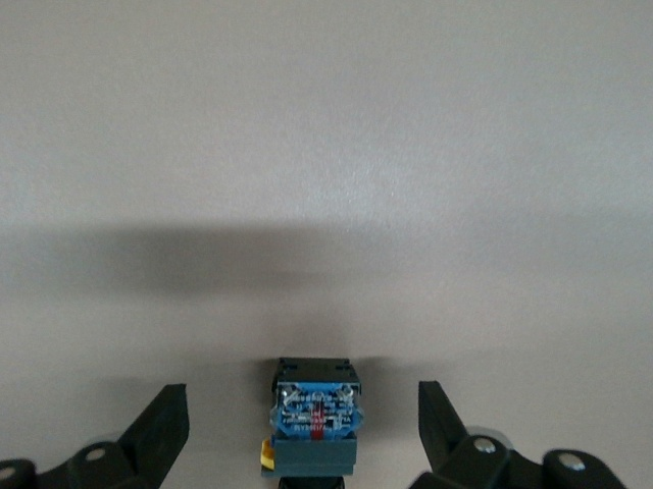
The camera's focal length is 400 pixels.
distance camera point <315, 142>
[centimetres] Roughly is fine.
17

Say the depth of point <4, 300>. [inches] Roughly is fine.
6

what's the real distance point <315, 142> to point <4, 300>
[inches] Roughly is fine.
6

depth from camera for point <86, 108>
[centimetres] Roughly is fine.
16

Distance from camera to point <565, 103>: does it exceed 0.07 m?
yep

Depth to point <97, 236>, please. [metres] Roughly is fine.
0.17

